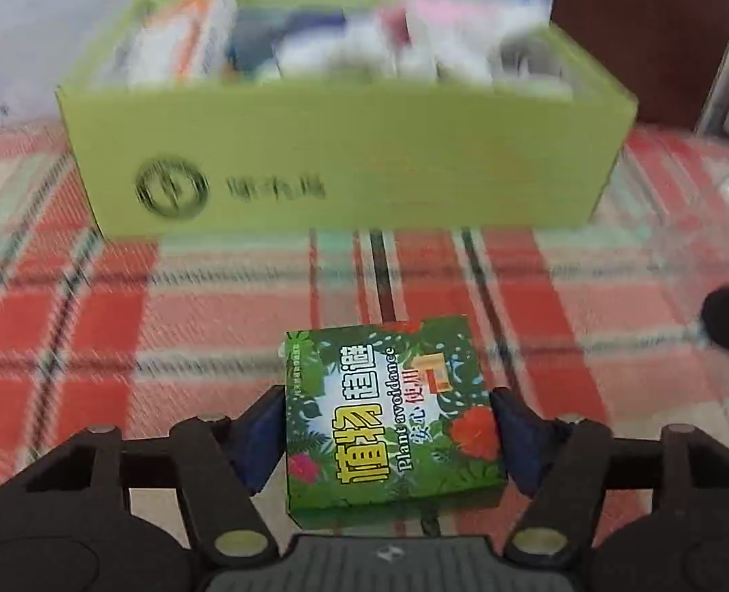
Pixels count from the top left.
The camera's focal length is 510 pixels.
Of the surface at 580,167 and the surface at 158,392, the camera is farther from the surface at 580,167.
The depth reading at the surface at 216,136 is 0.206 m.
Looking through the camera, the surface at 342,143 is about 0.218 m away.
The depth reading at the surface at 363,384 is 0.137 m.
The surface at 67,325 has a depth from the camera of 0.207 m.
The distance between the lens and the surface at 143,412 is 0.187 m.
